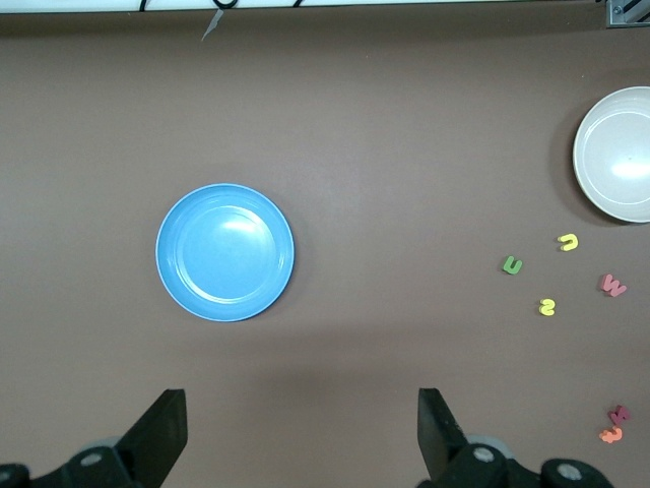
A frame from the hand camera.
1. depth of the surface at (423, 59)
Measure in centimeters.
58.6cm
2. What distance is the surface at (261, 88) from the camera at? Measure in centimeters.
58.4cm
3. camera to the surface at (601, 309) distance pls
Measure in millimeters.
593mm
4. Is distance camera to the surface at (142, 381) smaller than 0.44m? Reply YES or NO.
NO
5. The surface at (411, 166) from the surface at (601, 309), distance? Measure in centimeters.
36.3cm
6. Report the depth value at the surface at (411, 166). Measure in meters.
0.588m
